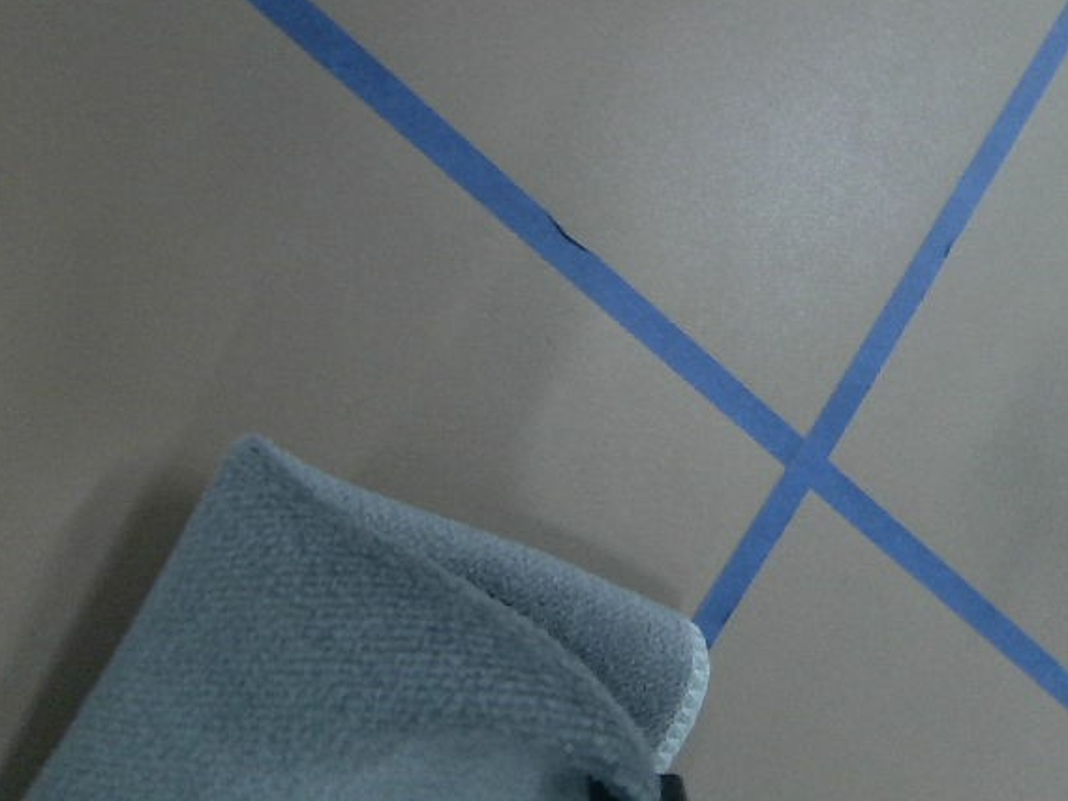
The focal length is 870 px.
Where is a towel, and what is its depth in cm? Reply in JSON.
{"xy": [335, 640], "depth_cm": 17.1}
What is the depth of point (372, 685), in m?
0.169
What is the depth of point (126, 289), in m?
0.191
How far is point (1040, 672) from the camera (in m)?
0.283
